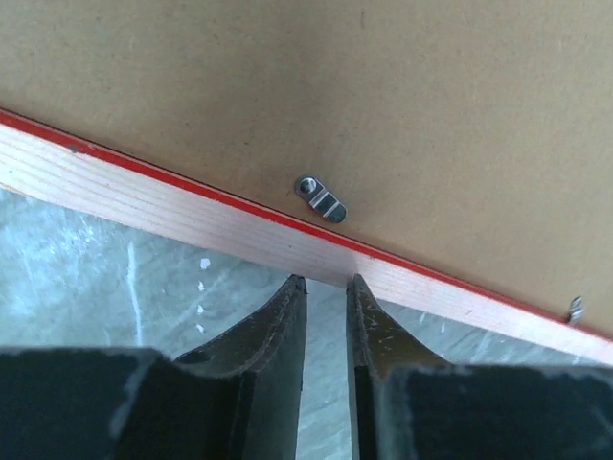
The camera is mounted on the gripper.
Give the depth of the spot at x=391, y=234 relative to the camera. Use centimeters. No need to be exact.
Approximately 16 centimetres.
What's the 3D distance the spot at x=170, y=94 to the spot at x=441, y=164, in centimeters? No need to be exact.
That's roughly 9 centimetres.
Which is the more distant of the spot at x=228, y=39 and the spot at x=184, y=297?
The spot at x=184, y=297, it's more distant.
